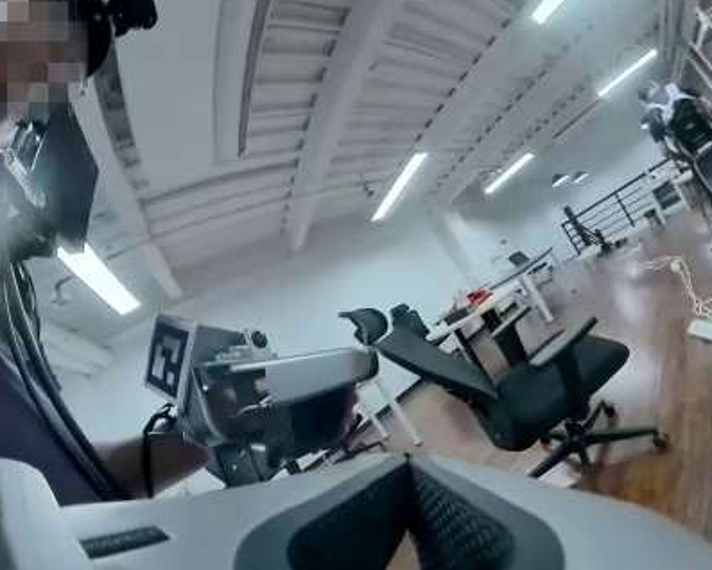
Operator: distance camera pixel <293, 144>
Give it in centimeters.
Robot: 246.1
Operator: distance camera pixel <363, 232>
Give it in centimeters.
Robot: 426.1
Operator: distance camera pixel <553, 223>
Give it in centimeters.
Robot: 422.9
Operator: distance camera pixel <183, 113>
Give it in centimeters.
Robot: 132.4
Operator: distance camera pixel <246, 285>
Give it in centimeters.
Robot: 338.4
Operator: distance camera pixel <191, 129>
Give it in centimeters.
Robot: 144.7
